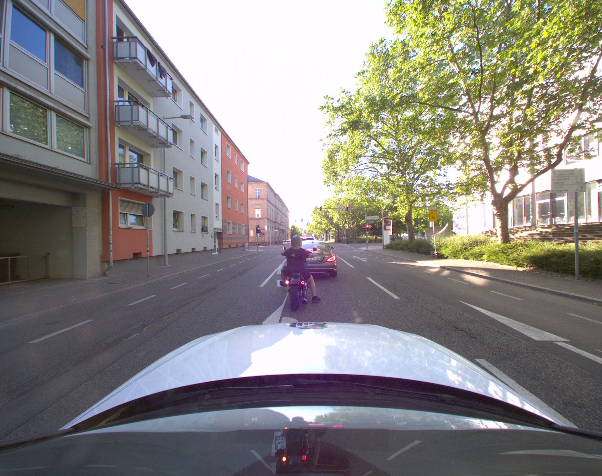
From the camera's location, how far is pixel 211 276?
9.78 metres

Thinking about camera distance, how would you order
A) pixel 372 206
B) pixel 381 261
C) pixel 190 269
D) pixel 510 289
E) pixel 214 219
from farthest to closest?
1. pixel 372 206
2. pixel 214 219
3. pixel 381 261
4. pixel 190 269
5. pixel 510 289

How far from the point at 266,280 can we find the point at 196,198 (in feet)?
39.4

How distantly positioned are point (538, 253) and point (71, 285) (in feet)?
56.9

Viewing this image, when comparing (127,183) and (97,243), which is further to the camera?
(127,183)

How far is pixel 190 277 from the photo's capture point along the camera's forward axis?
9.74 meters

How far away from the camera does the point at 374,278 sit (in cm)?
847

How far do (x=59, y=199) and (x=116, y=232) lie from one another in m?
2.13

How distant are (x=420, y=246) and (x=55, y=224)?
2102 centimetres

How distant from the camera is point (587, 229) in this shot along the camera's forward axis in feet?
44.2

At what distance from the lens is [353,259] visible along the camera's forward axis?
52.4 feet

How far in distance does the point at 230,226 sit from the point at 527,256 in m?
23.5

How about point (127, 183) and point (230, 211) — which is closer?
point (127, 183)

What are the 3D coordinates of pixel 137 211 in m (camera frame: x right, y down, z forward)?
(-8.70, -1.28, 11.66)

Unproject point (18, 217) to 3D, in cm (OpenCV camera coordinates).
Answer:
(-1156, -75, 907)

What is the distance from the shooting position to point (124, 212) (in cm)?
1078

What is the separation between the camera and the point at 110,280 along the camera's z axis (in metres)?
8.87

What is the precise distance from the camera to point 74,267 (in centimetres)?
890

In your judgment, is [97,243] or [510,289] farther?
[97,243]

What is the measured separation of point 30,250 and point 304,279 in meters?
11.7

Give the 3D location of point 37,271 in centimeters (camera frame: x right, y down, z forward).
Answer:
(-1077, 138, 907)

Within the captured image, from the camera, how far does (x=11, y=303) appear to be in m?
5.85

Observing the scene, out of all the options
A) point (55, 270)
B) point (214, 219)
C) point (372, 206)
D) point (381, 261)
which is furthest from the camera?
point (372, 206)
